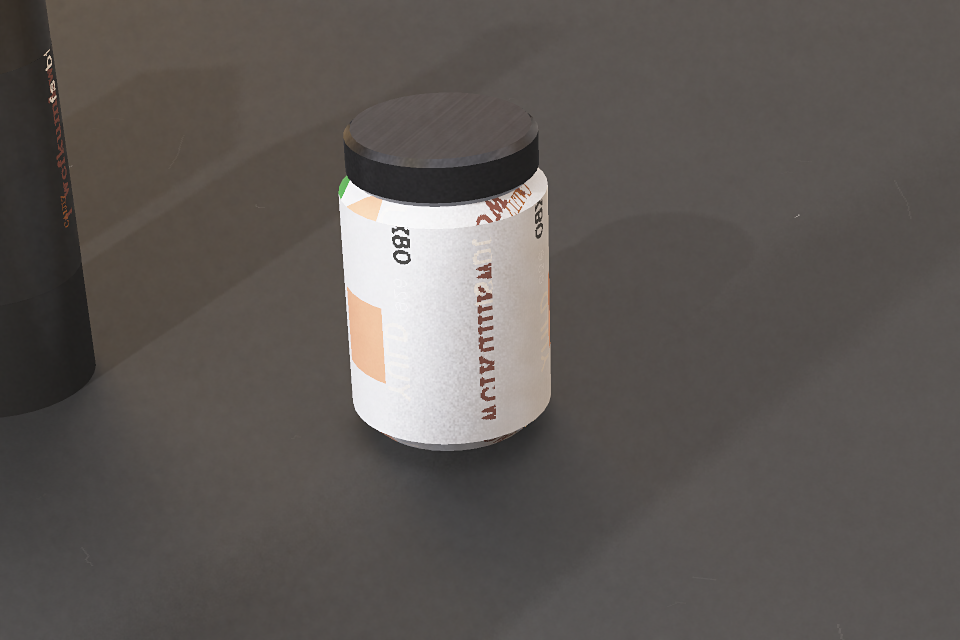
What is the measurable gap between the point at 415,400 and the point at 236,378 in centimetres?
8.6

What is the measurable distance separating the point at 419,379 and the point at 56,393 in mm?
131

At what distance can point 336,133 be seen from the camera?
842 mm

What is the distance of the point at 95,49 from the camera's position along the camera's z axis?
0.953 m

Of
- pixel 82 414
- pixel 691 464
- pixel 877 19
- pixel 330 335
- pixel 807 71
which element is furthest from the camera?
pixel 877 19

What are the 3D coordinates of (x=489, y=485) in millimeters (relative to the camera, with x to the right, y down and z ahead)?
(3, 50, 579)

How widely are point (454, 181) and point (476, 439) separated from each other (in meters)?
0.085

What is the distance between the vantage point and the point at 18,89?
58.5 cm

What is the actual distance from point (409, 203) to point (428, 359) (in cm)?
5.0

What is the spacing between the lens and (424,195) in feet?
1.822

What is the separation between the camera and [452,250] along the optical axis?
0.560 meters

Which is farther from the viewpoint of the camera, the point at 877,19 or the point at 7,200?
the point at 877,19

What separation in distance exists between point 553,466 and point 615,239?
0.167 m

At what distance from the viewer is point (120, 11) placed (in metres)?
1.007

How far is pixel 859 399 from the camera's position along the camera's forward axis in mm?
619

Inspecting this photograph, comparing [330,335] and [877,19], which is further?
[877,19]

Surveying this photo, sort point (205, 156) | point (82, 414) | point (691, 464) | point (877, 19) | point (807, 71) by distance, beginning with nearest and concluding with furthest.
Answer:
point (691, 464) → point (82, 414) → point (205, 156) → point (807, 71) → point (877, 19)

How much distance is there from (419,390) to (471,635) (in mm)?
96

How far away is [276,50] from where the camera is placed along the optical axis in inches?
37.14

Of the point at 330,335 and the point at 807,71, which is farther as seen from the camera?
the point at 807,71

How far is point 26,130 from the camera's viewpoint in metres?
0.592

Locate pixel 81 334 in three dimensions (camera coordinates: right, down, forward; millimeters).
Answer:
(-132, 5, 637)

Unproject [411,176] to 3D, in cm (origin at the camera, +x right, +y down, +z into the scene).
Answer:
(-2.0, -4.1, 55.3)
